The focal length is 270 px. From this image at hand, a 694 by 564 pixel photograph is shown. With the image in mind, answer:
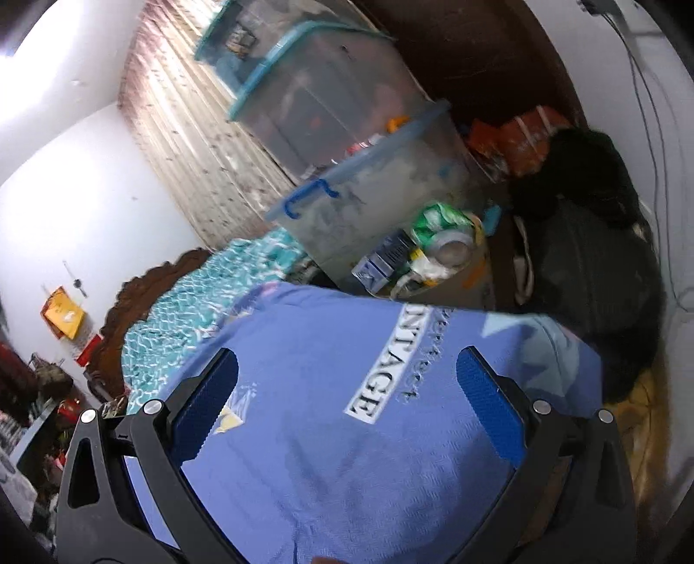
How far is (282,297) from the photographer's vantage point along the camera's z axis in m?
0.57

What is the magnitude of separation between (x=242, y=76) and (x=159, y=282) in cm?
216.2

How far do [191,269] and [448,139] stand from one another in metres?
2.46

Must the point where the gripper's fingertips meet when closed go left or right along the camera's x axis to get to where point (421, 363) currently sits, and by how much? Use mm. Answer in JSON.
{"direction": "right", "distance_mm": 65}

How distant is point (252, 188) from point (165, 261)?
1.31 meters

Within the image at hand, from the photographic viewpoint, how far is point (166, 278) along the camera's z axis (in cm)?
210.5

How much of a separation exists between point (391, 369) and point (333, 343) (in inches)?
4.28

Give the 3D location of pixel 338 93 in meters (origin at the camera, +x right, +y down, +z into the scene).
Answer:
(-0.018, -0.378, 0.451)

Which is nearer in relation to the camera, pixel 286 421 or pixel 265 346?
pixel 286 421

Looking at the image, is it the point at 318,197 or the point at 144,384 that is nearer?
the point at 318,197

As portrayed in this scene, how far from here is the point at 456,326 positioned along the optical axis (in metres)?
0.23

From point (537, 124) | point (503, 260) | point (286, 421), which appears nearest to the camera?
point (286, 421)

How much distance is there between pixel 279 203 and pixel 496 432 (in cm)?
62.9

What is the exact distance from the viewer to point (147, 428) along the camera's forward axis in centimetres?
5.1

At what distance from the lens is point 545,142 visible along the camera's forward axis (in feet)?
2.32

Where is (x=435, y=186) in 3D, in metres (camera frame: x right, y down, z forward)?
(0.183, -0.191, 0.508)

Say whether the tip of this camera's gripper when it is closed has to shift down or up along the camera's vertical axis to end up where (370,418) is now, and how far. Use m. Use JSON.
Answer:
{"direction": "down", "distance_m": 0.083}

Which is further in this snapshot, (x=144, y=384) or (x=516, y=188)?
(x=144, y=384)

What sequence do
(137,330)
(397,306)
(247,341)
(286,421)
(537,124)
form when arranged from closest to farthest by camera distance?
(286,421) → (397,306) → (247,341) → (537,124) → (137,330)

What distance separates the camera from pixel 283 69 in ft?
1.43

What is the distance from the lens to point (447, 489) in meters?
0.12

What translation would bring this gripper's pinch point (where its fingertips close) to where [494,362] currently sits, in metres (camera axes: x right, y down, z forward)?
(0.113, 0.028, 0.049)

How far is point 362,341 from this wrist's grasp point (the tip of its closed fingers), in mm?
175

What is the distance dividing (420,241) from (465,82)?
3.457 feet

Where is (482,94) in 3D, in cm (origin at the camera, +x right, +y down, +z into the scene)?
(58.9, -80.4, 85.1)

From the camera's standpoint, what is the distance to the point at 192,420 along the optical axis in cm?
6.8

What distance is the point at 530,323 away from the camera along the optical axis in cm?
19.3
